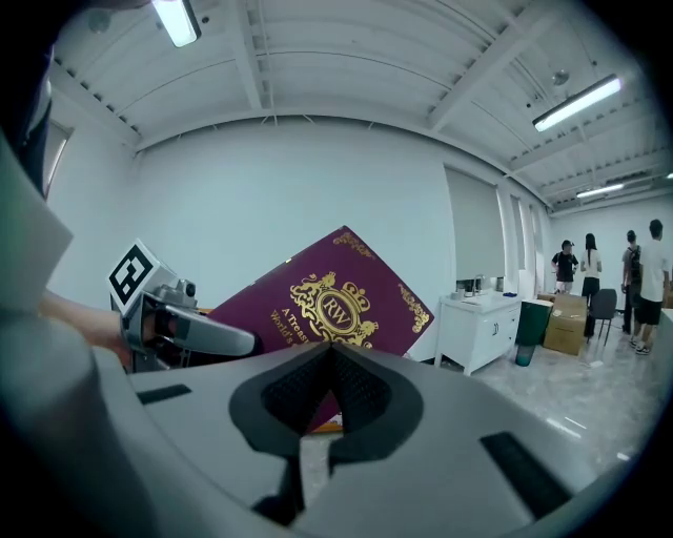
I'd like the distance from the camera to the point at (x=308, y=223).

around 134.6 centimetres

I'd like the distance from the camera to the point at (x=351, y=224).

around 139.7 centimetres

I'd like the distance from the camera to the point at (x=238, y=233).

around 126.2 centimetres

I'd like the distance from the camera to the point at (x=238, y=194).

around 126.1 centimetres

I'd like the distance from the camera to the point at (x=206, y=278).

around 121.4 centimetres

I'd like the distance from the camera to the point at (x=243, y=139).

around 125.7 centimetres

